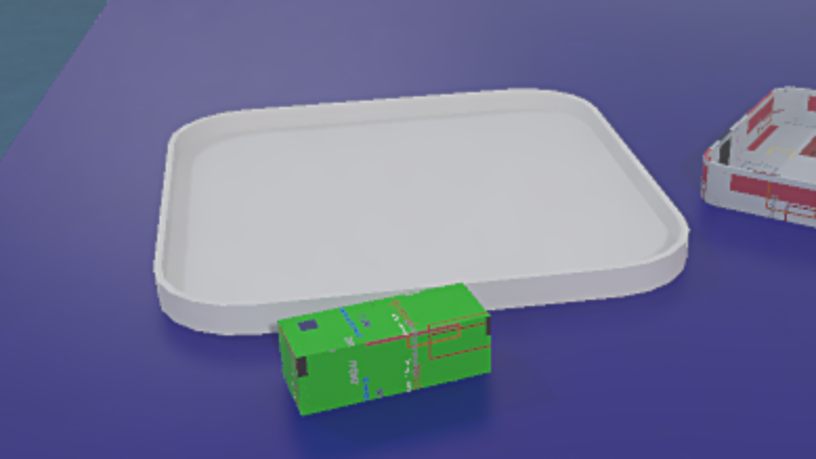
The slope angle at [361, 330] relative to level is 1 degree.
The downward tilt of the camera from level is 26 degrees.
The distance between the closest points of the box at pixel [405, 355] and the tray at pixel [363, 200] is 21 millimetres.
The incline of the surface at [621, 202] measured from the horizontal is 0 degrees.
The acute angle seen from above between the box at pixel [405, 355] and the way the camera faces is 72 degrees.
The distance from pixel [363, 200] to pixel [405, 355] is 183 millimetres.
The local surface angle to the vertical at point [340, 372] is 0 degrees.
